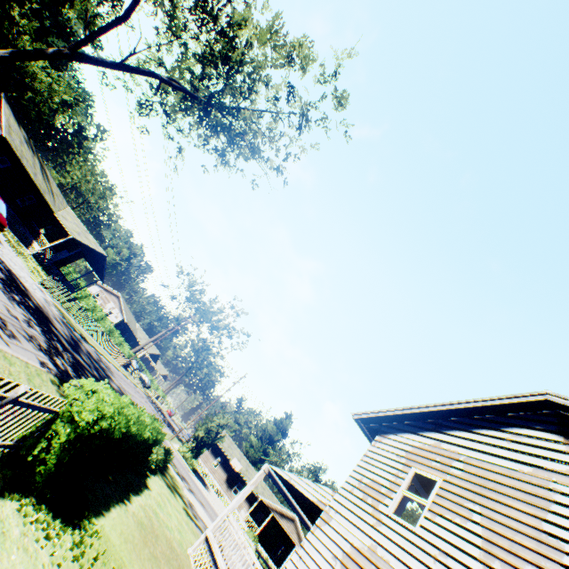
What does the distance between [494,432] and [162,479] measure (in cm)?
1687

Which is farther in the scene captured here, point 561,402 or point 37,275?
point 37,275

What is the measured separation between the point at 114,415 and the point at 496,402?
33.8ft

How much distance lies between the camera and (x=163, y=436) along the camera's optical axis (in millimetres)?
12102

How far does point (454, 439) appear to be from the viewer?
352 inches

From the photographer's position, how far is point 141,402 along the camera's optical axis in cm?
3459

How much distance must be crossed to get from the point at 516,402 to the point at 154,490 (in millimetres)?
15064

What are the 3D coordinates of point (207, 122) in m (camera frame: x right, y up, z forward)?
(-5.39, 11.36, 19.92)

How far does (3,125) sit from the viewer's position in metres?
27.3

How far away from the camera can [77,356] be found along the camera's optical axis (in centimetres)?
1764

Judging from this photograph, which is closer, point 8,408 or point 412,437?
point 8,408

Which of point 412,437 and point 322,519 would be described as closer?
point 322,519

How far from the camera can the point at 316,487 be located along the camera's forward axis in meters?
10.6

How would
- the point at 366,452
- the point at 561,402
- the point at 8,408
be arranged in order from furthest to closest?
1. the point at 366,452
2. the point at 561,402
3. the point at 8,408

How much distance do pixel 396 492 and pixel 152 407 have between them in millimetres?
44776

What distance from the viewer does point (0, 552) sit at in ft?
12.9

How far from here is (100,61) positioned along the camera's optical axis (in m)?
16.1

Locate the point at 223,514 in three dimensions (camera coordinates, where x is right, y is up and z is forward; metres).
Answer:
(-2.66, -10.04, 12.43)

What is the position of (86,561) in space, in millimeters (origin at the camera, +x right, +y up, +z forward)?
(-3794, -5312, 5457)

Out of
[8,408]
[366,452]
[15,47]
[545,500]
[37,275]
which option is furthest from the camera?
[15,47]

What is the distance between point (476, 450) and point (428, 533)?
268 cm

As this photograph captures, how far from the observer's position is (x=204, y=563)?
1181 cm

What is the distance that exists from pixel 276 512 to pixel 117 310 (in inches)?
1828
